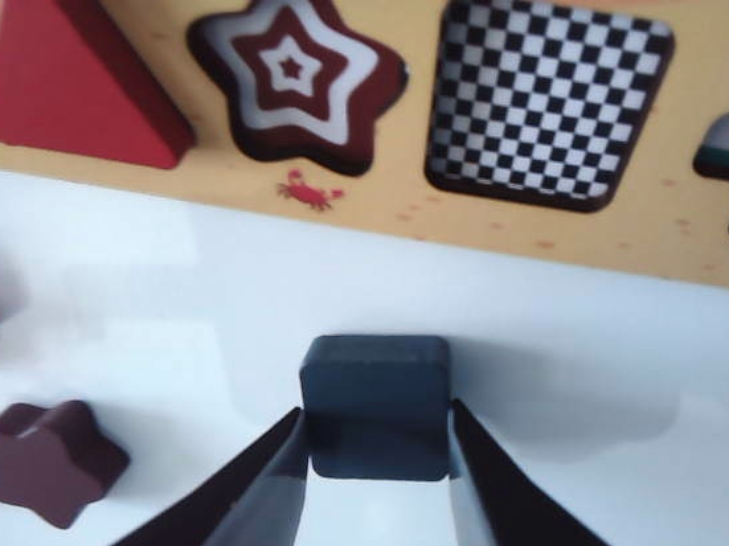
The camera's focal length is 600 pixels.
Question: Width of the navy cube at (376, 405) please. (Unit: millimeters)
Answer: Something like 30 mm.

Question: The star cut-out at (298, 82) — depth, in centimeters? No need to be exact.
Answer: Its depth is about 10 cm.

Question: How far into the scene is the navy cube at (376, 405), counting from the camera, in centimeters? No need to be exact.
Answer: It's roughly 12 cm from the lens.

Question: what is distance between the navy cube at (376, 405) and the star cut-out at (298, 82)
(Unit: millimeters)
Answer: Estimated: 63 mm.

